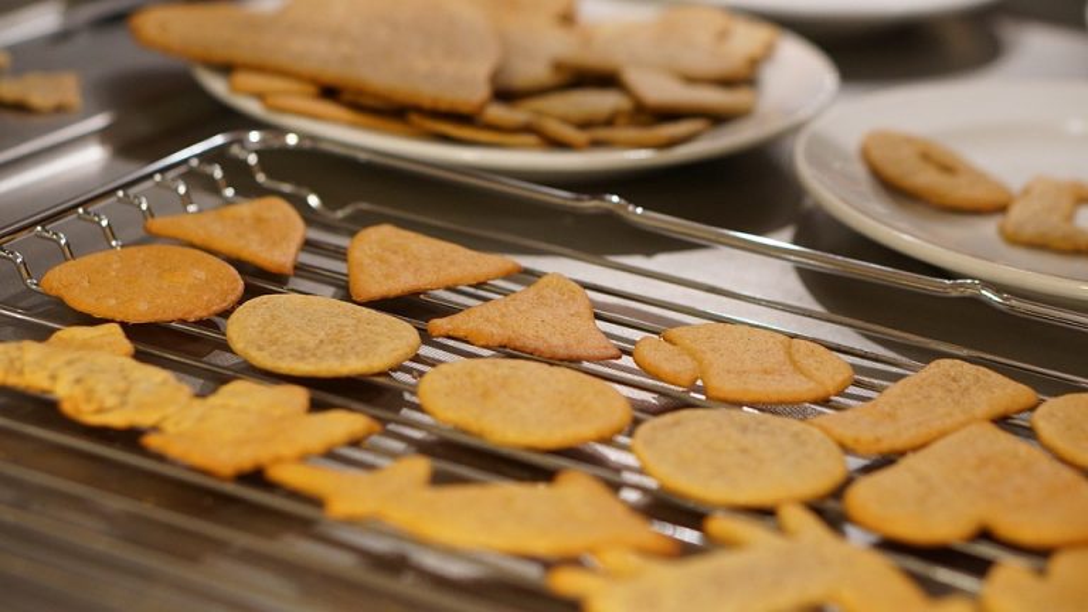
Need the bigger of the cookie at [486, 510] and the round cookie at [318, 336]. The cookie.
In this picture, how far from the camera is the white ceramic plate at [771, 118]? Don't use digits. Eighty-three centimetres.
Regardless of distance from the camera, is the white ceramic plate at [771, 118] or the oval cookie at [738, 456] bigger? The white ceramic plate.
